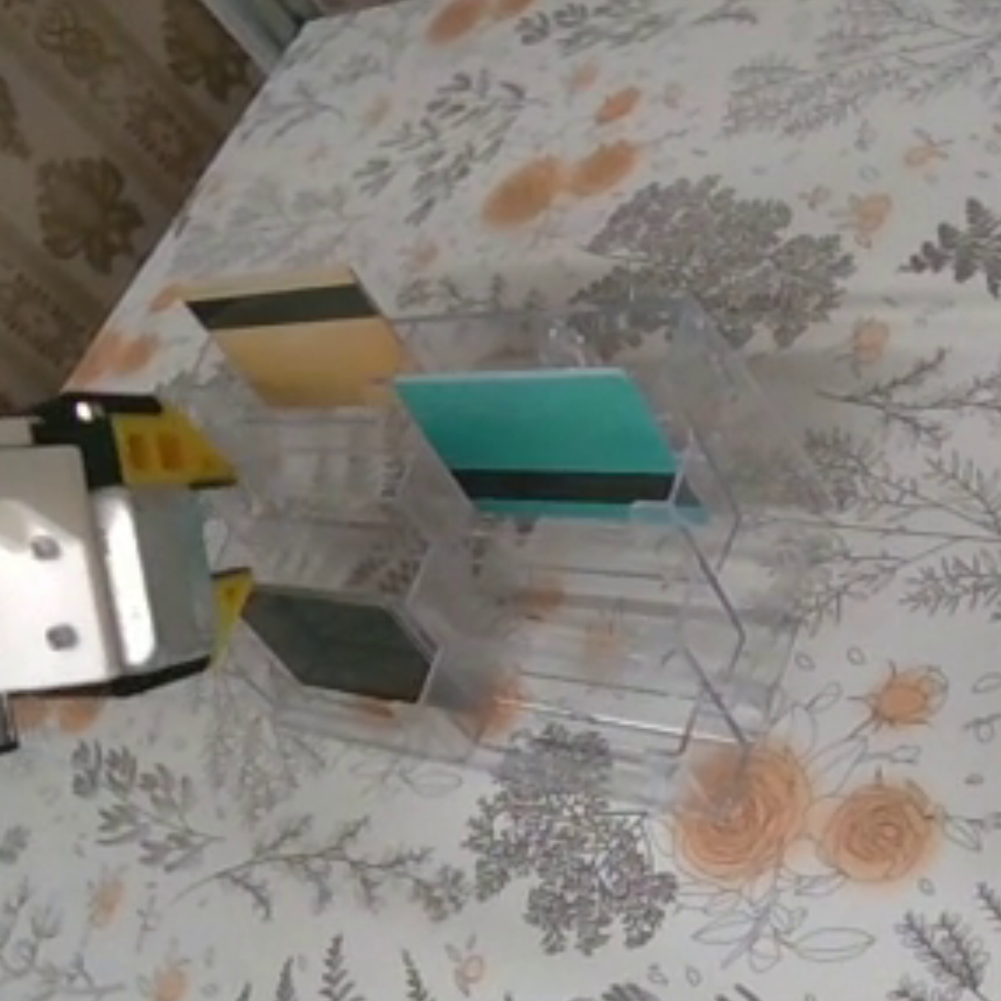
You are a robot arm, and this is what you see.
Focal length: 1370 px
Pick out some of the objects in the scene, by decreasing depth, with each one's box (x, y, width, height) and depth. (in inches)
- clear acrylic card holder: [189, 298, 637, 504]; 16.7 in
- teal plastic card: [392, 368, 287, 150]; 14.5 in

